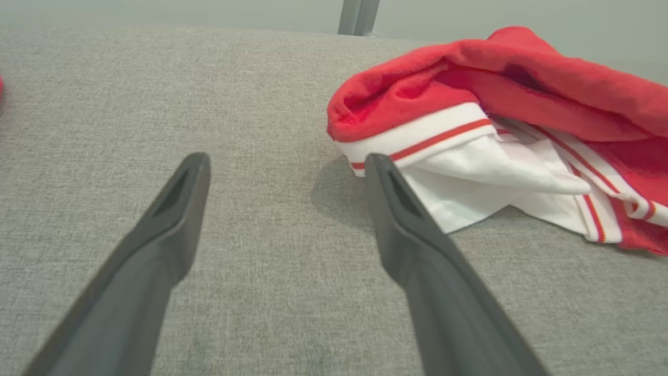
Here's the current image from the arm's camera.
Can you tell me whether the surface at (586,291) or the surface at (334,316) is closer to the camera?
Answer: The surface at (334,316)
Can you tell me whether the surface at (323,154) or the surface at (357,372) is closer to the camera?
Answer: The surface at (357,372)
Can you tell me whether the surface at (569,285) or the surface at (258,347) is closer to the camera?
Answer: The surface at (258,347)
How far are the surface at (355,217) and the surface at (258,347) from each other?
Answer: 8.2 centimeters
